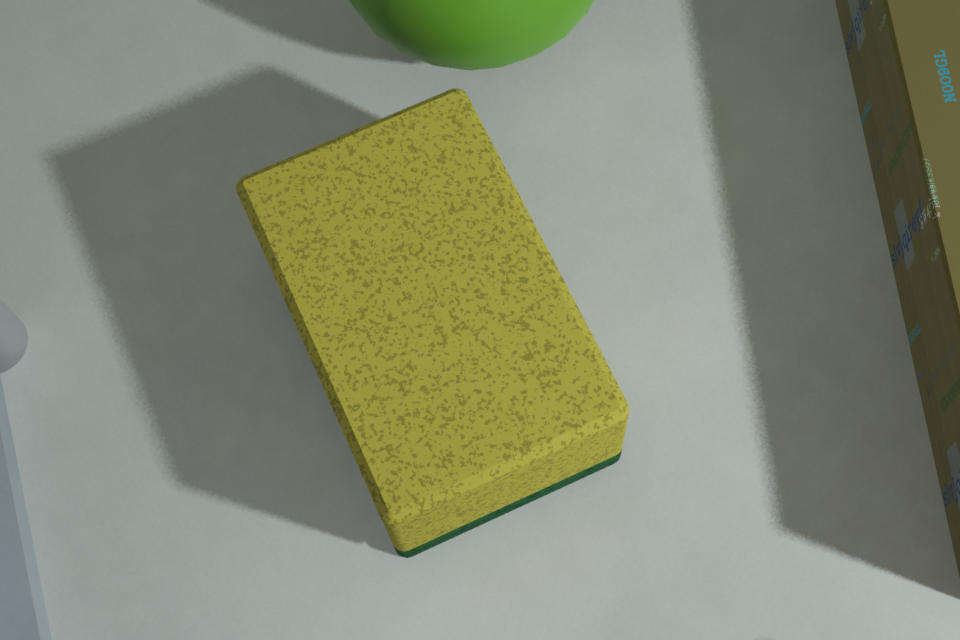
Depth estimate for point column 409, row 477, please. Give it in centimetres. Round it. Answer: 29
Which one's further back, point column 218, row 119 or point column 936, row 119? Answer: point column 218, row 119
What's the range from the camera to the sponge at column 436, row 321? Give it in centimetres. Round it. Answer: 31
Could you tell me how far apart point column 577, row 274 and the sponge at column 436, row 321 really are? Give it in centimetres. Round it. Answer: 5
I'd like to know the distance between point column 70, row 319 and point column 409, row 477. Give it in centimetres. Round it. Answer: 10
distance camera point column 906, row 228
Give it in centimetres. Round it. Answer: 33
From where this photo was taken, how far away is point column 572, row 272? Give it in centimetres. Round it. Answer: 35
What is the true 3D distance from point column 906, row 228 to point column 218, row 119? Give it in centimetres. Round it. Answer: 17
